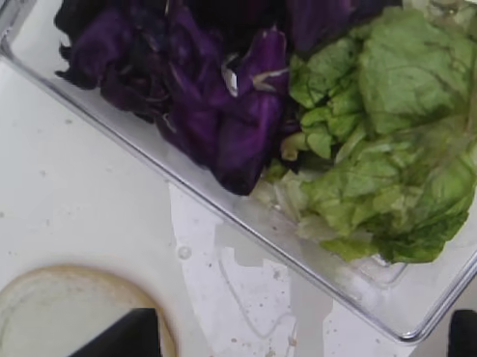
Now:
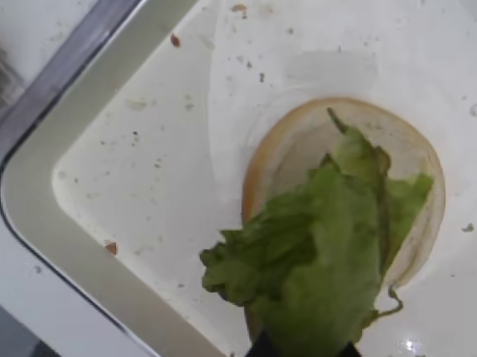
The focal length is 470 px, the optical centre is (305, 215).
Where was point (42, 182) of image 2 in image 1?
out of view
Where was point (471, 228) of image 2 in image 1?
out of view
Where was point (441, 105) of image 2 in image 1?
[152, 255]
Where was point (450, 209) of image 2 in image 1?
[188, 346]
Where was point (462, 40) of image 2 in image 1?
[153, 197]
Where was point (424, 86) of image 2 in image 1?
[132, 241]
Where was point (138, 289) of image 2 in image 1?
out of view
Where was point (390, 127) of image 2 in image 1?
[93, 288]
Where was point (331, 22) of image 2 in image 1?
[37, 203]
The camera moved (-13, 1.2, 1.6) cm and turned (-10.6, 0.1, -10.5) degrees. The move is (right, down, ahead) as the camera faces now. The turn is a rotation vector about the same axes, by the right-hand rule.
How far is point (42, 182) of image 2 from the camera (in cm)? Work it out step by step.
In image 1: out of view, so can't triangulate
Depth ≈ 22.4 cm
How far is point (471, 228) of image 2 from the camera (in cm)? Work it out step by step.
In image 1: out of view, so can't triangulate
Depth ≈ 22.1 cm
